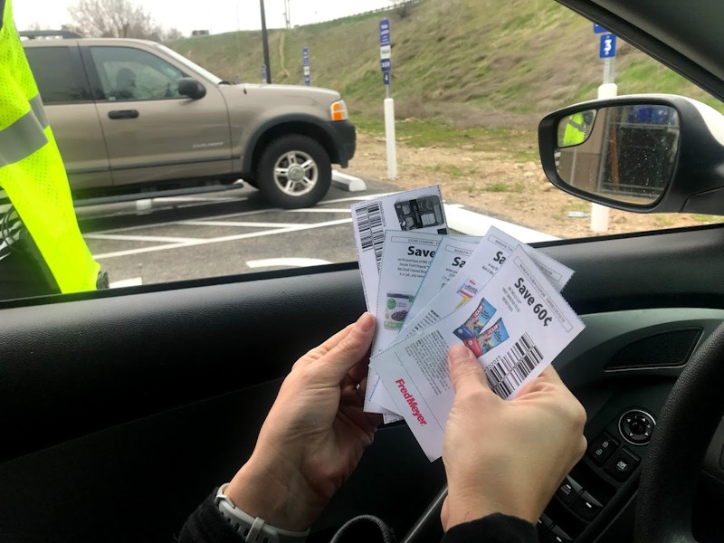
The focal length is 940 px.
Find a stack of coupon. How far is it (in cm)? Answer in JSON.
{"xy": [452, 308], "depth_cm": 91.4}
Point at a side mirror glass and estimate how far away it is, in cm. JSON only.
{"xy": [619, 151], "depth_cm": 115.7}
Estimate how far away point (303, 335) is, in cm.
118.1
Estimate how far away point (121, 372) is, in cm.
112.5
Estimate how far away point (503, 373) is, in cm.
88.4
